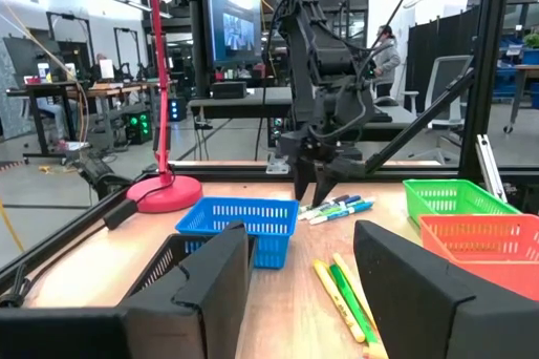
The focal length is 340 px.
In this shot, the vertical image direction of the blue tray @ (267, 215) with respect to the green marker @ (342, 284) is up.
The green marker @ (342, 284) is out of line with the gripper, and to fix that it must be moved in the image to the left.
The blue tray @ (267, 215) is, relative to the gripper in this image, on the left.
